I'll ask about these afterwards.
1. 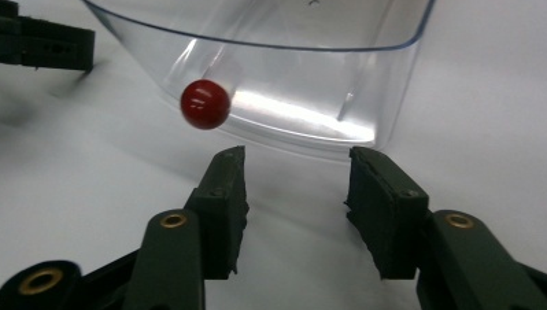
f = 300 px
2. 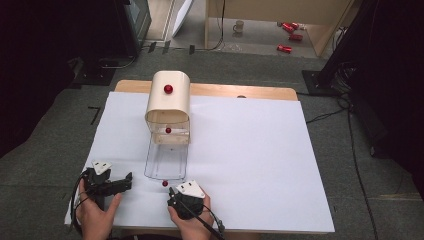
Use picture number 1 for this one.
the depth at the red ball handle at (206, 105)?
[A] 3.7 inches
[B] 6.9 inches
[A]
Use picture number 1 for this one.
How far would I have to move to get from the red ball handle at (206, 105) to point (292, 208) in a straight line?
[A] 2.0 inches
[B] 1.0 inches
[A]
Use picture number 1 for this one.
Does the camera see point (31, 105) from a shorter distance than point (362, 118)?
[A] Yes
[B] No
[B]
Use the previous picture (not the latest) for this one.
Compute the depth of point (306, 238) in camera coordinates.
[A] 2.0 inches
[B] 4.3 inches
[B]
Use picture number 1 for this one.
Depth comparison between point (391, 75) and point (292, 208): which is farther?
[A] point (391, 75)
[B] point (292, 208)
[A]
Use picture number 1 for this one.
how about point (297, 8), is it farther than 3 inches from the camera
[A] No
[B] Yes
[B]
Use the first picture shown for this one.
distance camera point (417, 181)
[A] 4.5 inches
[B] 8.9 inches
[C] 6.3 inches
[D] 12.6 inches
[A]
